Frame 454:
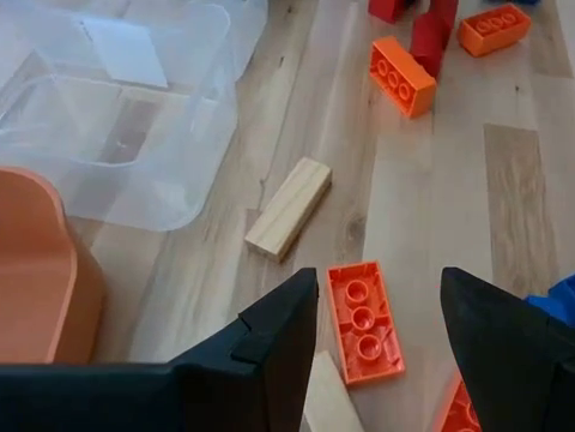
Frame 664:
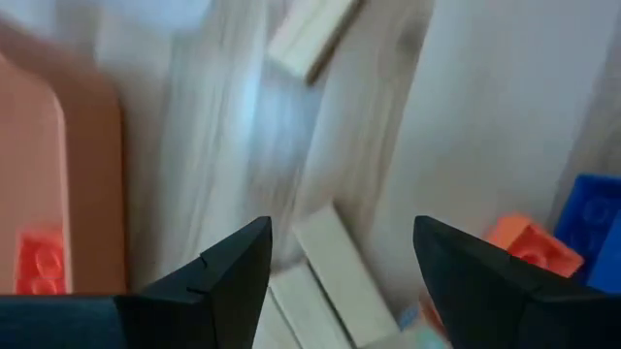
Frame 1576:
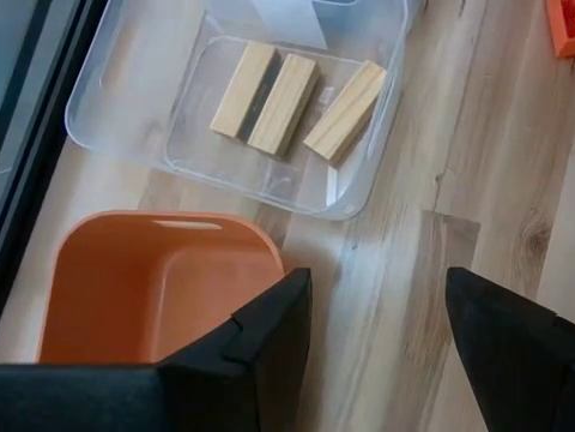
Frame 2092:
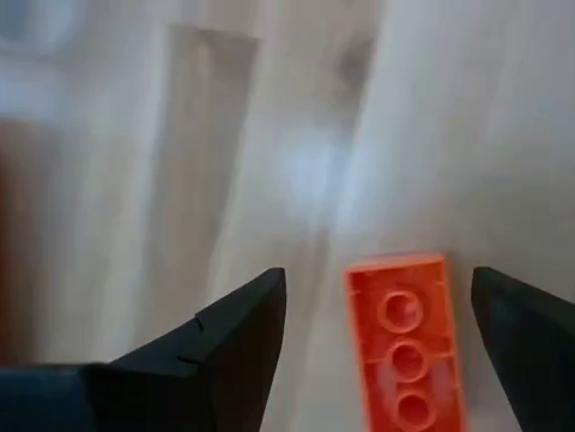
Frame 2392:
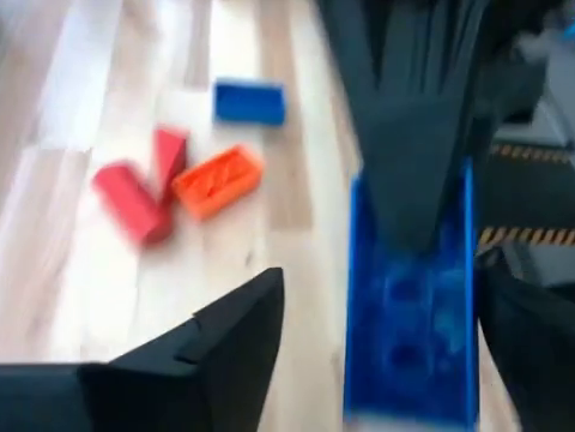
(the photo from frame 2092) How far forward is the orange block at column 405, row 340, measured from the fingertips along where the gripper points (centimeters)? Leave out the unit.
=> 0.6
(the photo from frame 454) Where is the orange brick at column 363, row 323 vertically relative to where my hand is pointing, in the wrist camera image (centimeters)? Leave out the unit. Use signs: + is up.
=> -7.7
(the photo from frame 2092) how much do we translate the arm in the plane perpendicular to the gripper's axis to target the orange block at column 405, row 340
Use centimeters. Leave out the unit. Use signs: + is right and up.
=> +1.0, -2.3
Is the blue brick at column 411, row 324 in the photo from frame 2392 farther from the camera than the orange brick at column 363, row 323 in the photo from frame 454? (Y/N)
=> N.
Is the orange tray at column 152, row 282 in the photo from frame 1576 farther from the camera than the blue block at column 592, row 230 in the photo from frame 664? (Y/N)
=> Y.
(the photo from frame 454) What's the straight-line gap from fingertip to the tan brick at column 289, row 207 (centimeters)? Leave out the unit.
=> 15.9
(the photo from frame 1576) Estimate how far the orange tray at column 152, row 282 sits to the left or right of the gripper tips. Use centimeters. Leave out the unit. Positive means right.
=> -15.5
